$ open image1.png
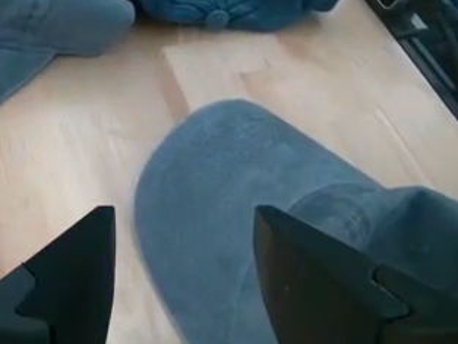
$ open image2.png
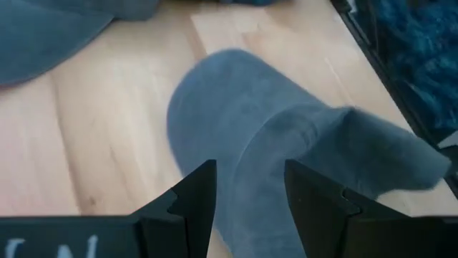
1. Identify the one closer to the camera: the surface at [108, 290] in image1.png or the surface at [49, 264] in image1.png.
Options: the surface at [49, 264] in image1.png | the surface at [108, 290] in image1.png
the surface at [49, 264] in image1.png
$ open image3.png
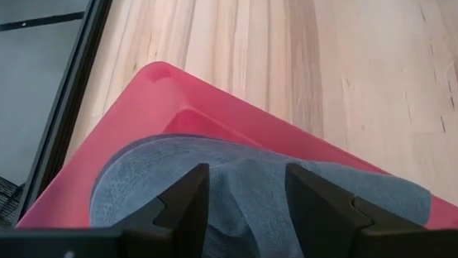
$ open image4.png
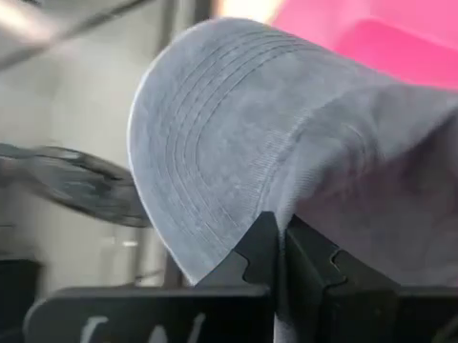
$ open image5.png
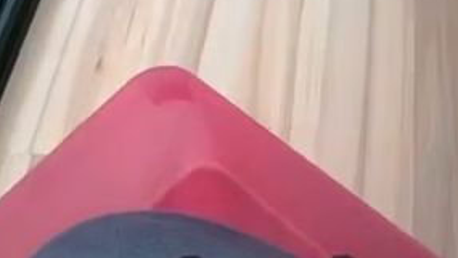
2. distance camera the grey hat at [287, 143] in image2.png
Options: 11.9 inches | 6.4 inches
6.4 inches
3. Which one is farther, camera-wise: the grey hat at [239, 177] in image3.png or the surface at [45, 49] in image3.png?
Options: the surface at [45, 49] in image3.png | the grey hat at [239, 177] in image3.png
the surface at [45, 49] in image3.png
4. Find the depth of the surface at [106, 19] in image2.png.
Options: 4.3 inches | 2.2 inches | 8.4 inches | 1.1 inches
8.4 inches
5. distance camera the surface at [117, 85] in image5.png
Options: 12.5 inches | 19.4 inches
12.5 inches
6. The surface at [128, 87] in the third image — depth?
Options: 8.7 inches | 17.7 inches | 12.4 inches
8.7 inches
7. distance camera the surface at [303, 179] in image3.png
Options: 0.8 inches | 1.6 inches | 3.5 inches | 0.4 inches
3.5 inches
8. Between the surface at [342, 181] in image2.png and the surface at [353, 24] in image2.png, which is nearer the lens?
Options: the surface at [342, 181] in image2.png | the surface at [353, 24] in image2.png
the surface at [342, 181] in image2.png
